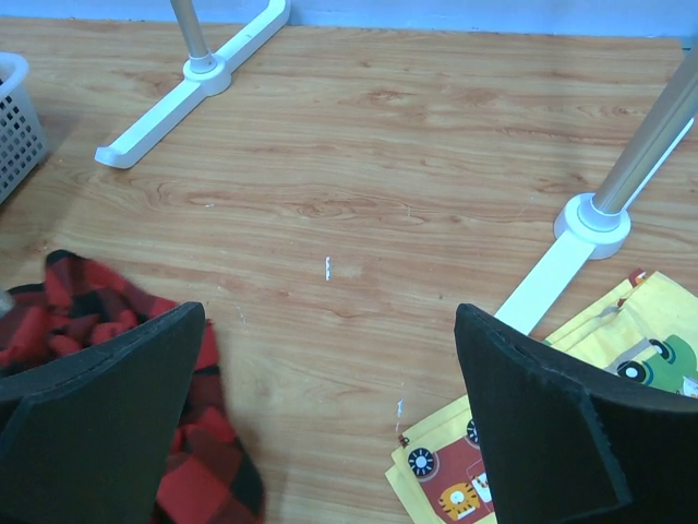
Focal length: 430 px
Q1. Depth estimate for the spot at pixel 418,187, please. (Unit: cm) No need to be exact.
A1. 45

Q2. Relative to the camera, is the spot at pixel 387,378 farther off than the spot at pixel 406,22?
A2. No

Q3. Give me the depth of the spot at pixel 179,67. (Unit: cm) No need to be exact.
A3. 61

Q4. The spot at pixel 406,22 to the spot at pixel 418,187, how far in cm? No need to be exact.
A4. 32

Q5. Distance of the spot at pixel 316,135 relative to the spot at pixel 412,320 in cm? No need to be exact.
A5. 26

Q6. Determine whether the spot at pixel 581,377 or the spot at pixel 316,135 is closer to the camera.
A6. spot at pixel 581,377

